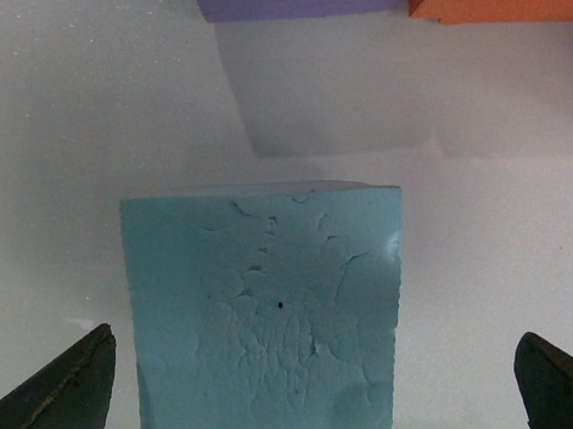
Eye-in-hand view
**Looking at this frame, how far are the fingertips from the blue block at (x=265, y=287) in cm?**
1.7 cm from the fingertips.

